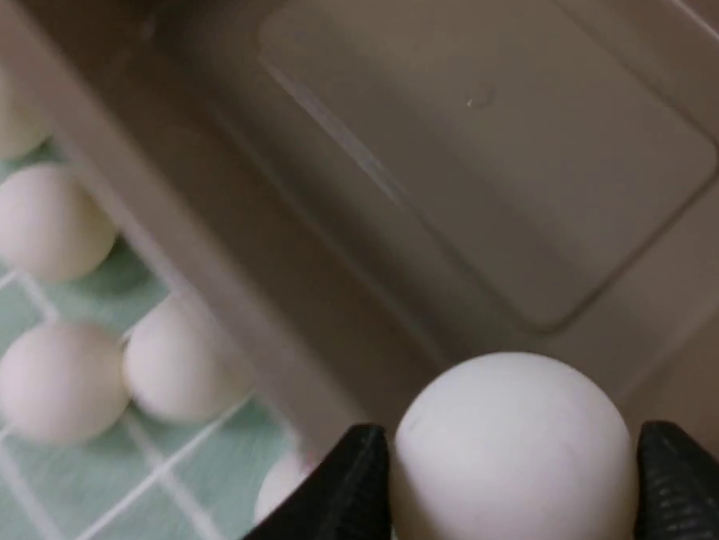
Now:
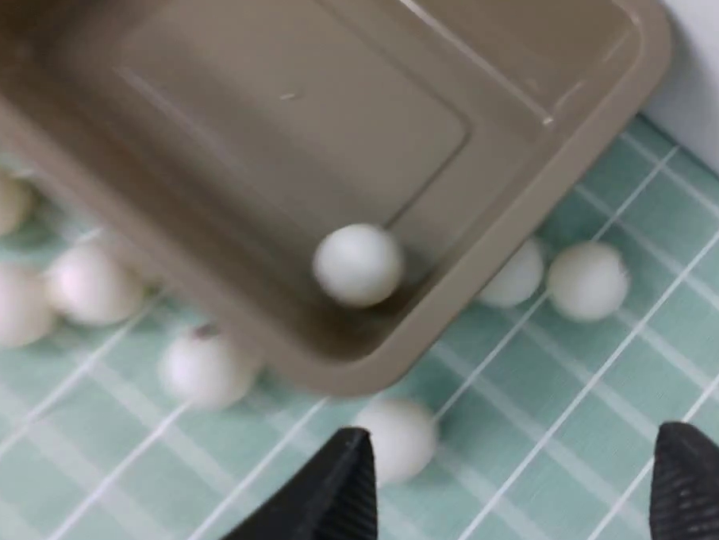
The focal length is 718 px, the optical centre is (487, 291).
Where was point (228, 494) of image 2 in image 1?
out of view
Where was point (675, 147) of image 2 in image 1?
out of view
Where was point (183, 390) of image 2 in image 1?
hidden
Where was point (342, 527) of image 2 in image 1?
on the gripper
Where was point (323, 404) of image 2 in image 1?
out of view
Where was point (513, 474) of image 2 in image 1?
out of view
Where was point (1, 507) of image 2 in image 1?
out of view
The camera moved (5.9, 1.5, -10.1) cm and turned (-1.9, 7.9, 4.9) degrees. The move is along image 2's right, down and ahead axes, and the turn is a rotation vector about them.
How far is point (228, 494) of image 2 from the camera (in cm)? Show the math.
Match in image 1: out of view, so can't triangulate
Depth by eye ~ 34.9 cm
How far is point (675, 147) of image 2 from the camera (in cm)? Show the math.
Match in image 1: out of view, so can't triangulate
Depth by eye ~ 40.6 cm
